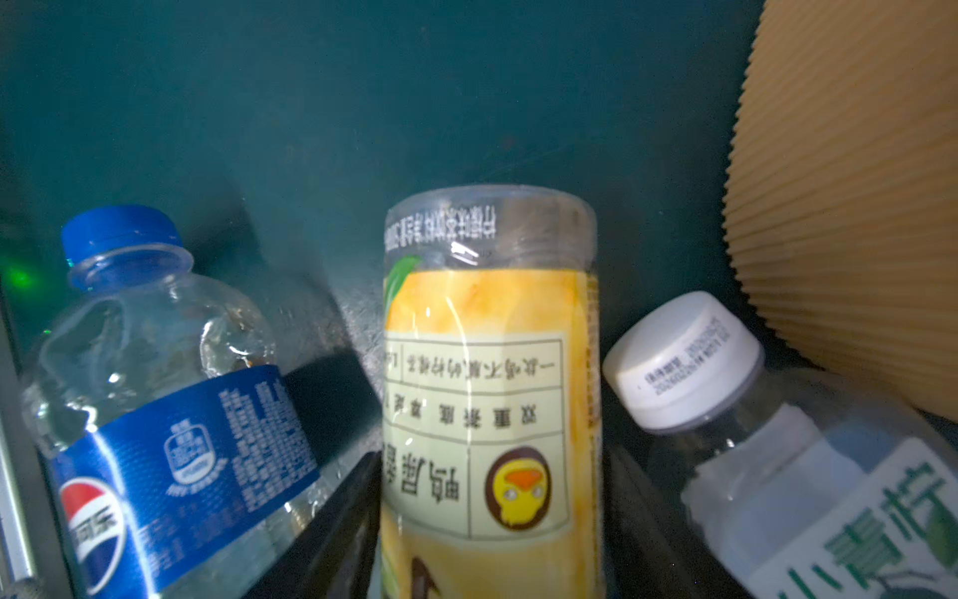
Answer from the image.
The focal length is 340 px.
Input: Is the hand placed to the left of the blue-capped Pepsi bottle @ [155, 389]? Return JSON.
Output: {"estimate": false}
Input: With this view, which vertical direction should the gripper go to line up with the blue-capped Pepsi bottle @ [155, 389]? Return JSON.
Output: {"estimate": "up"}
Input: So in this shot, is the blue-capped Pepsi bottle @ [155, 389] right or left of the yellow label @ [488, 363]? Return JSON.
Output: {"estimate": "left"}
